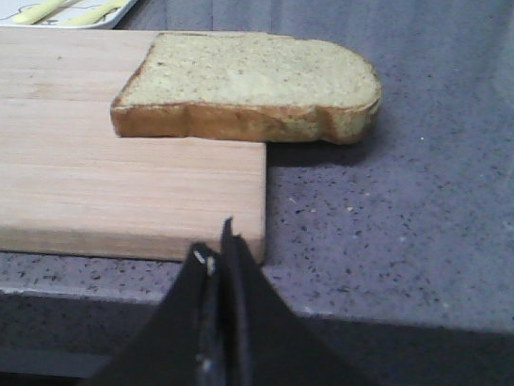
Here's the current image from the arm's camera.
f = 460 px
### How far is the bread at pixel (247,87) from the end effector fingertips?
15.6 centimetres.

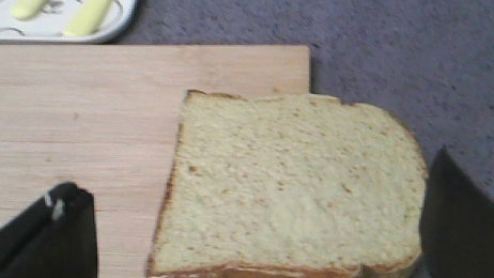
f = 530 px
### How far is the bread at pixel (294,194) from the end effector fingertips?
17.2 centimetres.

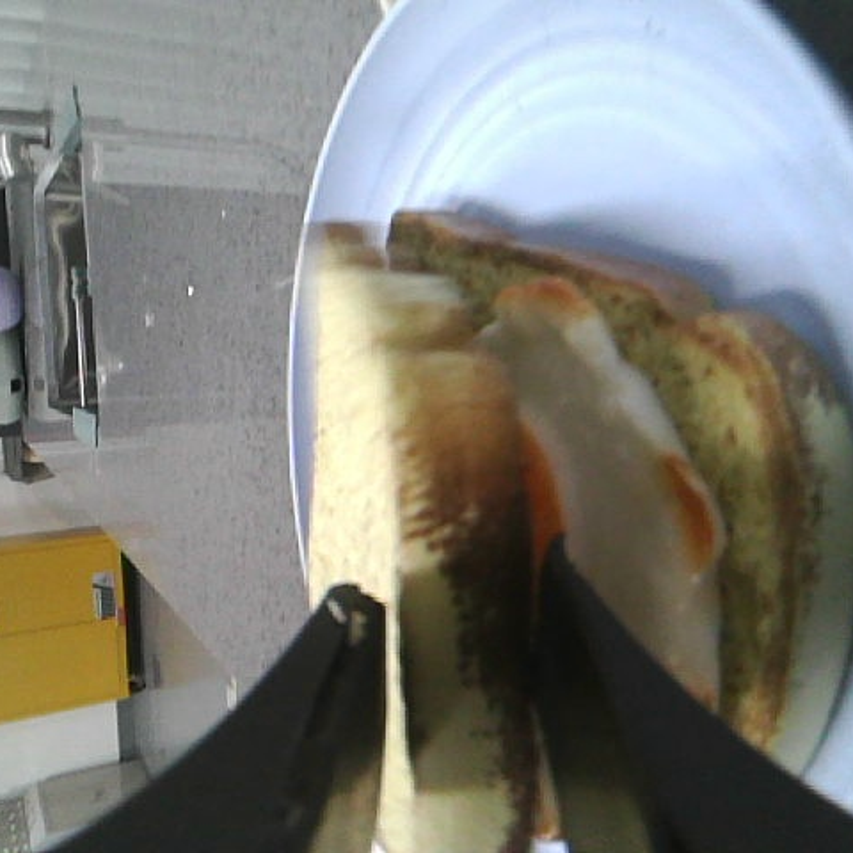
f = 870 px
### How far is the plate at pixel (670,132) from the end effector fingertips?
11.0 centimetres.

